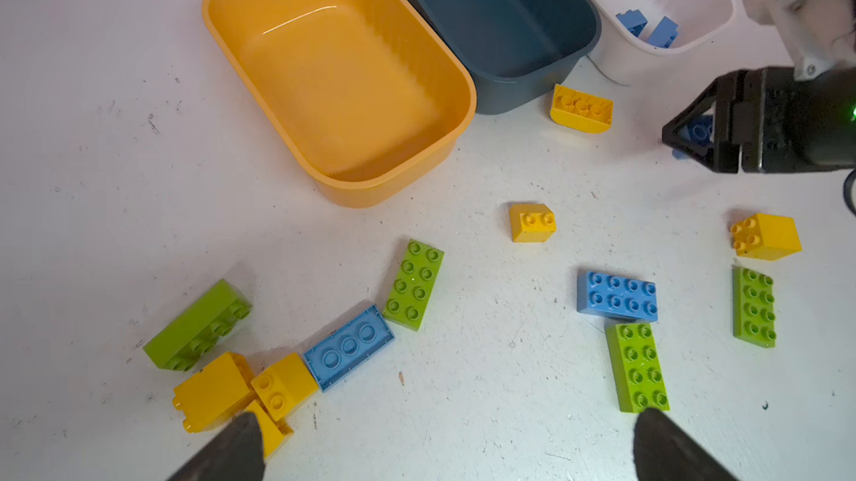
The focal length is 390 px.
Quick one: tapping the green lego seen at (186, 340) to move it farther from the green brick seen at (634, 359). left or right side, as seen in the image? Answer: right
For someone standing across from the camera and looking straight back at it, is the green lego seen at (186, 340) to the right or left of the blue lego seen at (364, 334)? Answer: right
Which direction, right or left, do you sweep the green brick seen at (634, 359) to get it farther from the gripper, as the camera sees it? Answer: right
